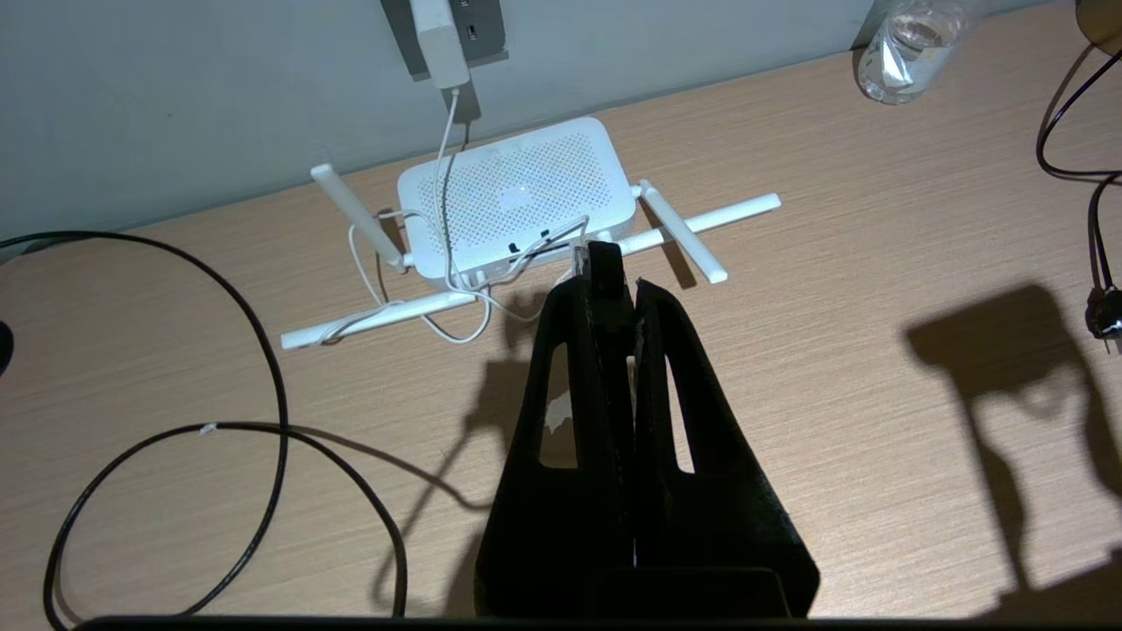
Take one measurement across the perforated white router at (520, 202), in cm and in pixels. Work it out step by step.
Actual size ≈ 20.0 cm
Edge pixels: (407, 236), (623, 172)
Apparent size = √((623 − 407)² + (236 − 172)²) = 225 px
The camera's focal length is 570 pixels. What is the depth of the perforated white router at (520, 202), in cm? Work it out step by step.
Depth = focal length × actual size ÷ apparent size = 570 × 20.0 ÷ 225 = 50.7 cm
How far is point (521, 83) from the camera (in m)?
0.513
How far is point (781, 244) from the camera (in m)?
0.515
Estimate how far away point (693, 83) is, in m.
0.555
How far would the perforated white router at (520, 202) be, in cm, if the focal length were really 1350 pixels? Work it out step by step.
Depth = focal length × actual size ÷ apparent size = 1350 × 20.0 ÷ 225 = 120.0 cm
